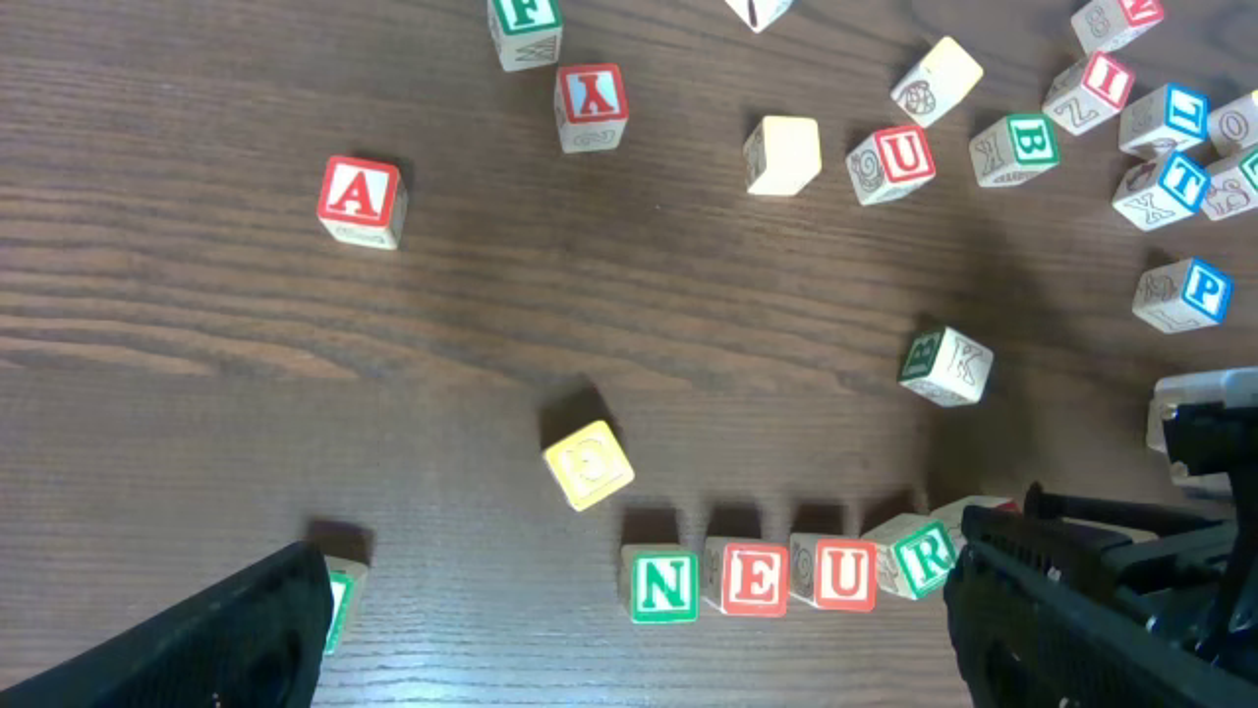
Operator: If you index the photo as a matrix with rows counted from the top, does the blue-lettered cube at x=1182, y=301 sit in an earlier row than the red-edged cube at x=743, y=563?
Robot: Yes
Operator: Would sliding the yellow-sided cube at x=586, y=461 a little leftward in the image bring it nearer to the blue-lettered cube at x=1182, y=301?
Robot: No
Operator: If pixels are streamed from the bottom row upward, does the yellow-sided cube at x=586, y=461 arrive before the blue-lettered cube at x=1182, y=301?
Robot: Yes
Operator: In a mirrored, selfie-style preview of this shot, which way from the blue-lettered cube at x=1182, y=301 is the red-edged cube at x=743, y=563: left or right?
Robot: Right
